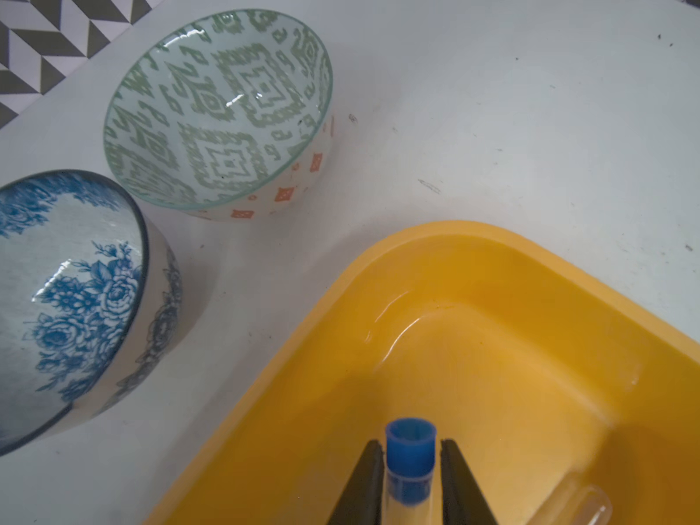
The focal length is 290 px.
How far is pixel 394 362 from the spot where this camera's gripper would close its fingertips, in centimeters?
5.7

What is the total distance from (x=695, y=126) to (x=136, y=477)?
1.196 ft

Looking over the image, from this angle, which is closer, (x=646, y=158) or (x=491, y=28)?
(x=646, y=158)

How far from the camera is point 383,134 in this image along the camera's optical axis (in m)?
0.198

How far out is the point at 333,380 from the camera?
0.141m

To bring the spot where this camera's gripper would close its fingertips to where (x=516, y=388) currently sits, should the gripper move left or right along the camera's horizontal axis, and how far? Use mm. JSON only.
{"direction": "right", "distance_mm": 64}

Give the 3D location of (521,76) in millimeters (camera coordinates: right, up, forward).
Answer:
(117, 119, 191)

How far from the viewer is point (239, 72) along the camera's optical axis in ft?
0.665

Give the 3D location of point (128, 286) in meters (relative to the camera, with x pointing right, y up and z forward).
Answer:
(-0.127, -0.014, 0.191)

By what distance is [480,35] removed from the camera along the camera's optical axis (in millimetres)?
209

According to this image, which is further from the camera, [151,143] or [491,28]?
[491,28]

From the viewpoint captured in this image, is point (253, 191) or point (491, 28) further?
point (491, 28)

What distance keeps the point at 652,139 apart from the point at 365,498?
0.235m

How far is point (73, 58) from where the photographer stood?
30.8 cm

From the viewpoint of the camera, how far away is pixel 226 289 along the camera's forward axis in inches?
7.29

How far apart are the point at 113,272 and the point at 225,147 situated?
0.096 meters

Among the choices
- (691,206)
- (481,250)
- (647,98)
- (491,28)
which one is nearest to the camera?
(481,250)

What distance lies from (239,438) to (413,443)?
0.064 meters

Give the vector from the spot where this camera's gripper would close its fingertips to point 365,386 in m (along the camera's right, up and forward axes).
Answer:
(-0.005, -0.005, 0.055)

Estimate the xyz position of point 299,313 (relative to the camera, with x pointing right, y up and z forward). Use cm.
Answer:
(-2.7, -2.7, 16.9)

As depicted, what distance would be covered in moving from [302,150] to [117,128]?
3.90 inches

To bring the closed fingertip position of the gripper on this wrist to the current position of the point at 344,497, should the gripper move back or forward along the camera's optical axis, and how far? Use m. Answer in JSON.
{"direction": "back", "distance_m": 0.026}

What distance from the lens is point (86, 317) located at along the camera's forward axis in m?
0.188

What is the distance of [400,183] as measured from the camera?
0.600 ft

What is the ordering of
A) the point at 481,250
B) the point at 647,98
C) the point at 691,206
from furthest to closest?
1. the point at 647,98
2. the point at 691,206
3. the point at 481,250

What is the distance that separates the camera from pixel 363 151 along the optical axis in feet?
0.646

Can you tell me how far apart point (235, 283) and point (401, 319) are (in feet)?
0.333
